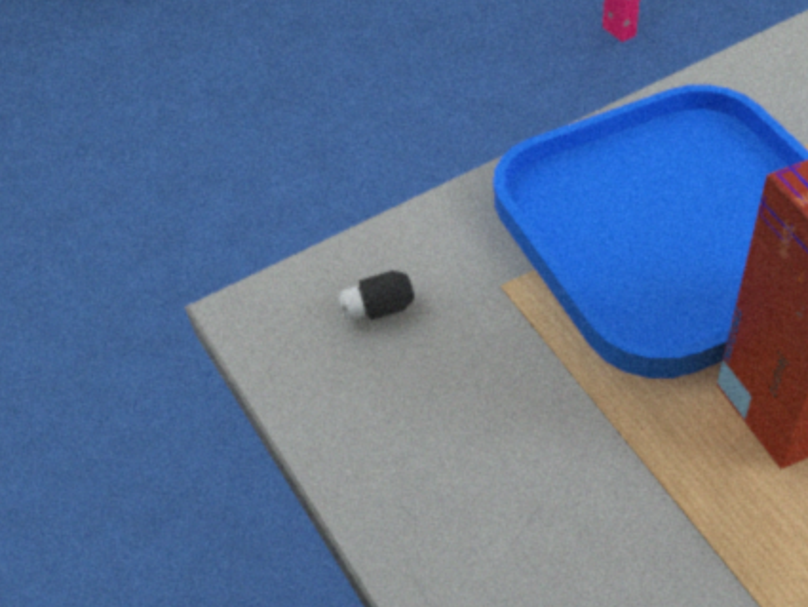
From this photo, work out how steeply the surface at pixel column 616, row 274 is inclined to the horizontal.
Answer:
0°
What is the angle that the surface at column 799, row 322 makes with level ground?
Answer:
90°
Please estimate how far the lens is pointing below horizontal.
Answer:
48°
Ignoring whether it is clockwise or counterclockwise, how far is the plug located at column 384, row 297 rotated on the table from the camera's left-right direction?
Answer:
18°
